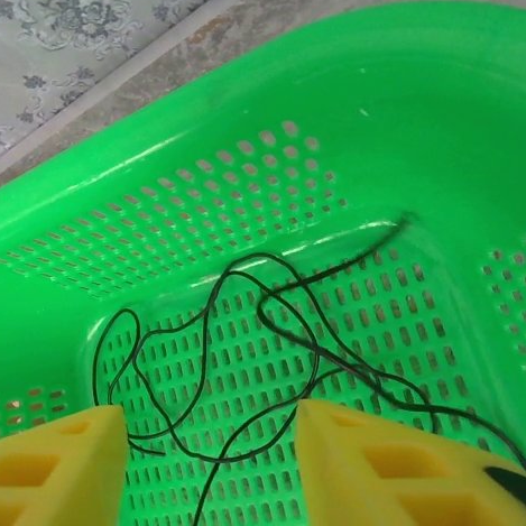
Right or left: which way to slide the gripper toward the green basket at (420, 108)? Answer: right
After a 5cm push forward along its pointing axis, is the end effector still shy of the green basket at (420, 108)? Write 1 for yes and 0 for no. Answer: 1
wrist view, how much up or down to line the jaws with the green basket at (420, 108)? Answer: 5.8cm up
